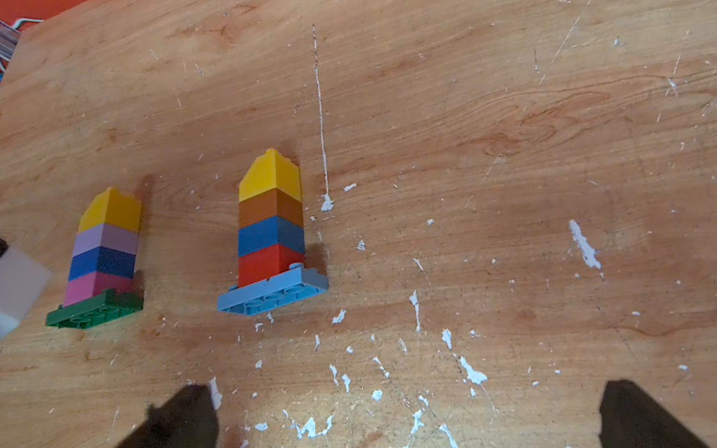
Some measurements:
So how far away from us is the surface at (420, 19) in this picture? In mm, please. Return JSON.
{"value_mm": 321}
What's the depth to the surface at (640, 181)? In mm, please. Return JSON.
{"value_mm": 213}
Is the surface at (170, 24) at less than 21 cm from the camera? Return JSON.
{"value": false}
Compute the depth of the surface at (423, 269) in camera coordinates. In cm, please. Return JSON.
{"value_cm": 26.1}
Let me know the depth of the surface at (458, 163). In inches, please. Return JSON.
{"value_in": 10.6}
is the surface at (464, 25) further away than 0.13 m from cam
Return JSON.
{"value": true}
